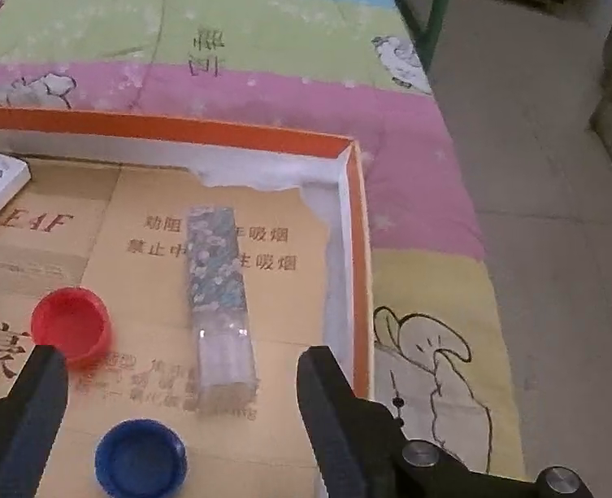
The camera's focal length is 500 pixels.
Depth to pixel (341, 25), please.
(A) 722 mm (B) 178 mm (C) 359 mm (D) 88 mm
Answer: (C)
How far do you reckon pixel (284, 137) is from pixel (24, 267)?
(A) 71 mm (B) 129 mm (C) 235 mm
Answer: (B)
Looking at this photo, what's the depth of pixel (563, 419)?
(A) 329 mm (B) 501 mm (C) 763 mm
Answer: (C)
At what distance from the camera does pixel (24, 267) appear?
(A) 107 mm (B) 334 mm (C) 189 mm
Answer: (C)
What distance is pixel (332, 213) from the camera at?
(A) 231 mm (B) 81 mm (C) 137 mm
Answer: (A)
Which of these is closer to the viewer: pixel (284, 137) or pixel (245, 115)?
(A) pixel (245, 115) (B) pixel (284, 137)
Answer: (B)
depth of pixel (200, 470)
(A) 98 mm (B) 61 mm (C) 159 mm (D) 258 mm
Answer: (C)
